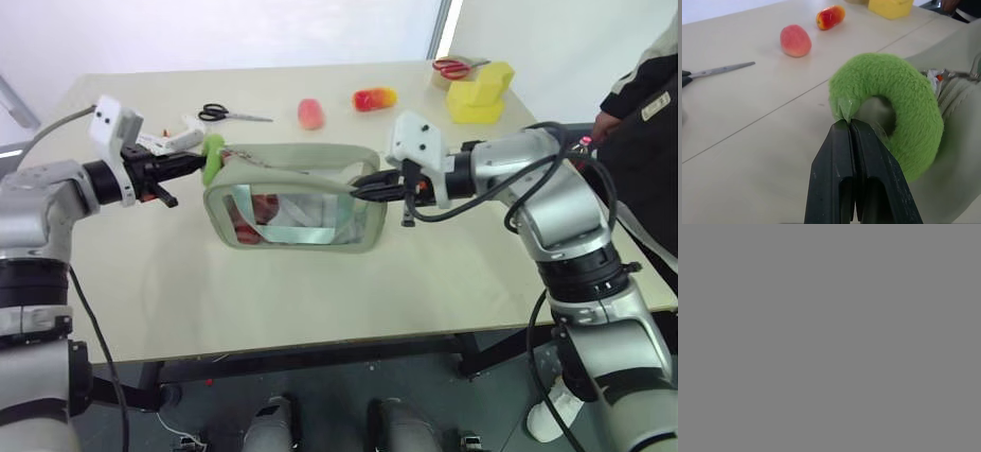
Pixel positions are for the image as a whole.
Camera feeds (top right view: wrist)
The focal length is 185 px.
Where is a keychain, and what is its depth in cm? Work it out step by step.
Position in the image: (902, 98)
Opposite edges: (842, 66), (938, 147)
Span in the image = √((938 - 842)² + (147 - 66)²) = 126 px
True span ≈ 6.5 cm
Distance from the camera = focal length · true span / span in the image = 185 · 6.5 / 126 = 9.5 cm
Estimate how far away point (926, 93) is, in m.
0.088
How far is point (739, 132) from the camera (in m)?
0.253
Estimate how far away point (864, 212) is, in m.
0.065
